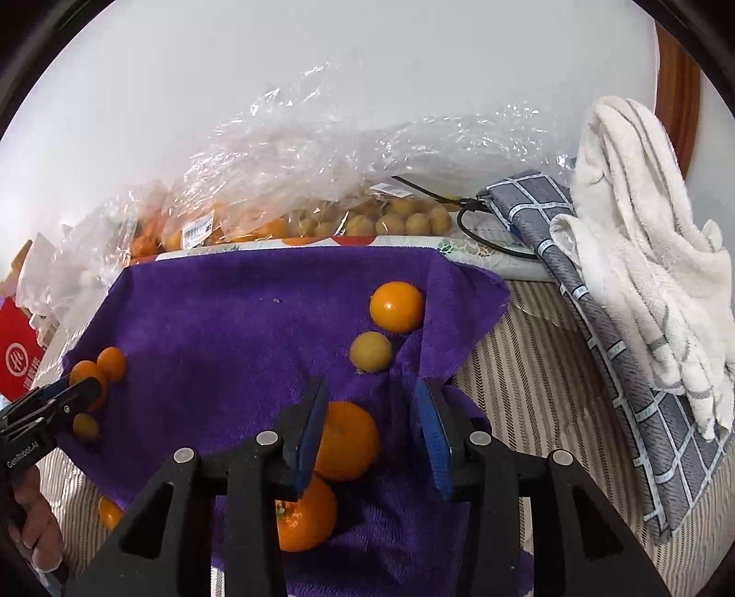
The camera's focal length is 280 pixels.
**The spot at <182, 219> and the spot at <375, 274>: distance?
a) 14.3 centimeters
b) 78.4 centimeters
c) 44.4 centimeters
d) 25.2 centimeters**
d

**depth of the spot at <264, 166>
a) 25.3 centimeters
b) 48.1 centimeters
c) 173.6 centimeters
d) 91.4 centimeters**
a

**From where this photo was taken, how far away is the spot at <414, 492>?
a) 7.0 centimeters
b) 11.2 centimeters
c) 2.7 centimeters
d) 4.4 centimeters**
b

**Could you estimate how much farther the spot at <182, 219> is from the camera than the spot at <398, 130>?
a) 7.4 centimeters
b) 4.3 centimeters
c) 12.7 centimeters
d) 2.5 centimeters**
a

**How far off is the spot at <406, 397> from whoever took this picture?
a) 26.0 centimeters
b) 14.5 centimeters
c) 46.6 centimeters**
b

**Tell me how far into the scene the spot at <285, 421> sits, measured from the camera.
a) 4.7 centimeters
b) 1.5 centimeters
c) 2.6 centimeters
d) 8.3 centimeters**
d

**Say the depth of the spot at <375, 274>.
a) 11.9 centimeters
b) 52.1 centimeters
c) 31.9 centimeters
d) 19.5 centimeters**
d

